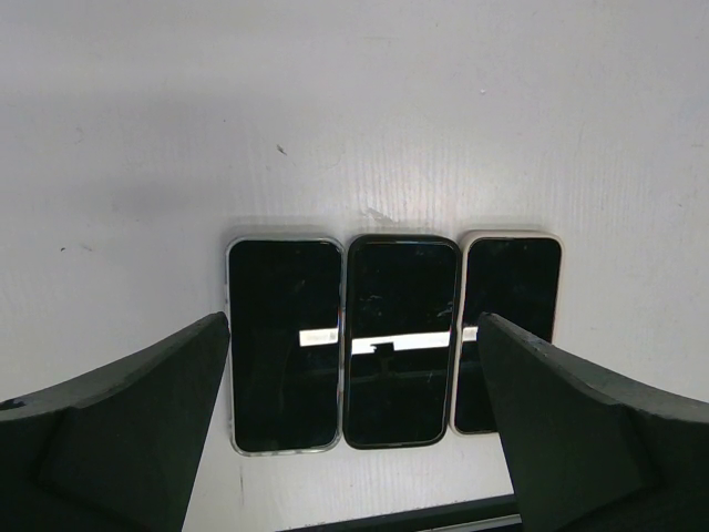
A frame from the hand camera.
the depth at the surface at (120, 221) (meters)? 0.258
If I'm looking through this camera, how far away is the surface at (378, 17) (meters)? 0.259
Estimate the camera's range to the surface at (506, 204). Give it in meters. 0.296
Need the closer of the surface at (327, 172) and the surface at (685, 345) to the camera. surface at (327, 172)
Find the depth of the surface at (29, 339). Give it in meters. 0.263
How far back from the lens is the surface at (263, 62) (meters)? 0.253
